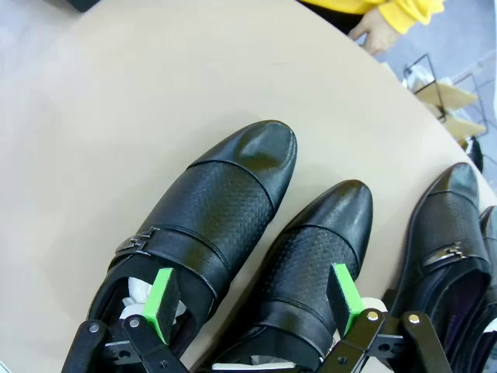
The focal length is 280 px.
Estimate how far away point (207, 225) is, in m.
0.19
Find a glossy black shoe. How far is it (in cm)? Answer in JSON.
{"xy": [204, 227], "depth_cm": 19.2}
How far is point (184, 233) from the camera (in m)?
0.18
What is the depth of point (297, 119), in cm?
28.8
